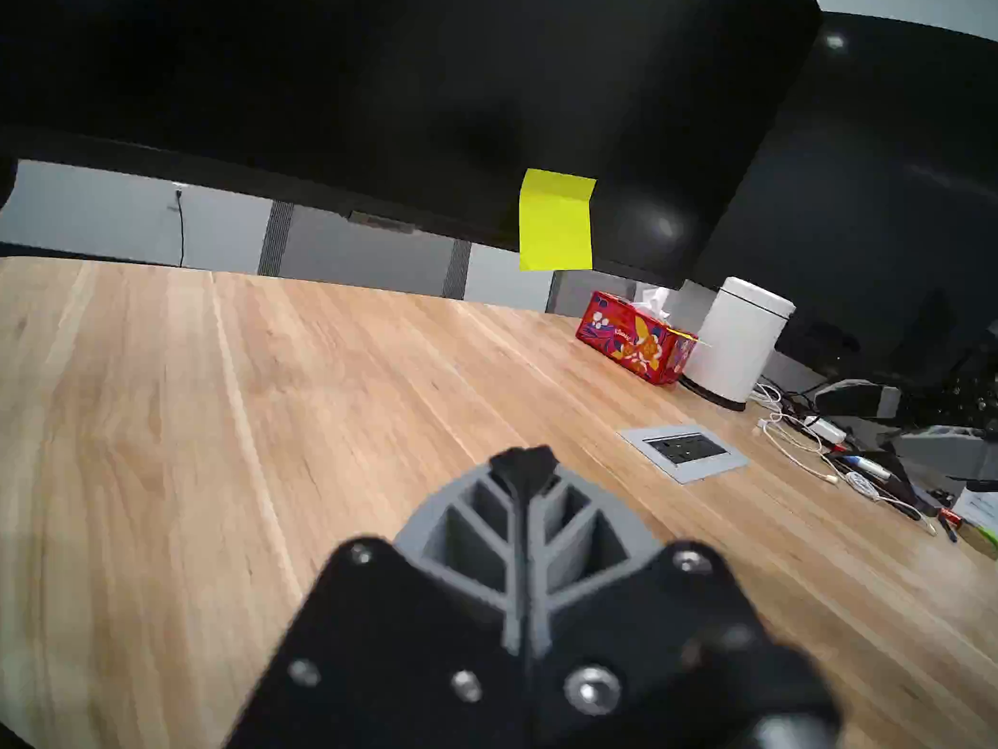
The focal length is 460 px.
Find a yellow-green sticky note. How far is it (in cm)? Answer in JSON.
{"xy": [552, 200], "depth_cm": 34.0}
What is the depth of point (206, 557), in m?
0.251
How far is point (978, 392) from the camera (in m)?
0.270
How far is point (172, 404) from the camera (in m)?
0.358
